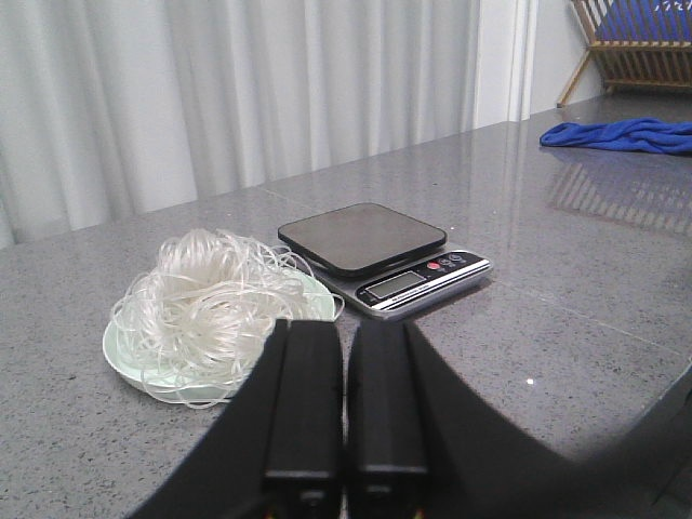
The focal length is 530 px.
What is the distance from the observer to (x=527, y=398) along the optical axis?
1.175ft

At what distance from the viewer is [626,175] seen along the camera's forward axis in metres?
0.803

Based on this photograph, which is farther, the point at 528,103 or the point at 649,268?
the point at 528,103

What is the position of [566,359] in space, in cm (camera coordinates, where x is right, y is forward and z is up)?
(16.2, 39.5, -9.2)

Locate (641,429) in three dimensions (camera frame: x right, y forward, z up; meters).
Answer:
(0.179, 0.325, -0.118)

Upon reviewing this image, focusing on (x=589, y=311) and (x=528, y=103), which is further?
(x=528, y=103)

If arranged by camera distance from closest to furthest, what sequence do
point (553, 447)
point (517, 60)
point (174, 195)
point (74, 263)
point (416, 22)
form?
point (553, 447)
point (74, 263)
point (174, 195)
point (416, 22)
point (517, 60)

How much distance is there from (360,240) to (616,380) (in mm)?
252

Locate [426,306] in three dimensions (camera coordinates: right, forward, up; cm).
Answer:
(6.9, 45.9, -6.1)

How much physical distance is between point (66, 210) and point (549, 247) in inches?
23.75

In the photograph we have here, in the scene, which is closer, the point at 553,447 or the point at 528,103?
the point at 553,447

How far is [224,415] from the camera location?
7.9cm

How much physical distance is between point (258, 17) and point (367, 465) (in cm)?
82.7

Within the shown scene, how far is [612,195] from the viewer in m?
0.725

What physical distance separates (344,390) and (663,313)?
0.445m

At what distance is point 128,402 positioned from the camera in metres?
0.372

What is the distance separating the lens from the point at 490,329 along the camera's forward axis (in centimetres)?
43.5

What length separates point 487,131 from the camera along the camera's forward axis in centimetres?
114.5

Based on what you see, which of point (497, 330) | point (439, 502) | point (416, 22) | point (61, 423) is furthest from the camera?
point (416, 22)

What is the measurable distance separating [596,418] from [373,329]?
0.289 meters

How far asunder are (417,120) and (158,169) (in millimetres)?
528

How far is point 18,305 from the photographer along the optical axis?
1.695 feet

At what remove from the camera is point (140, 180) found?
30.11 inches
